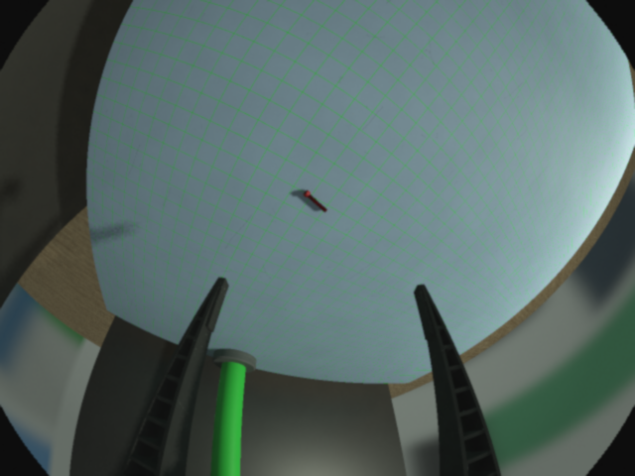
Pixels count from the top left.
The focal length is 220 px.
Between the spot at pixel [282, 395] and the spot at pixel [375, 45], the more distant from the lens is the spot at pixel [282, 395].
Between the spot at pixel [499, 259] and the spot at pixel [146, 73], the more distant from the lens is the spot at pixel [499, 259].
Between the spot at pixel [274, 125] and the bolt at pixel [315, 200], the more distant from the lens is the bolt at pixel [315, 200].
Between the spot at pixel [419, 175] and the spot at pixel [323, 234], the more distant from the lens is the spot at pixel [323, 234].
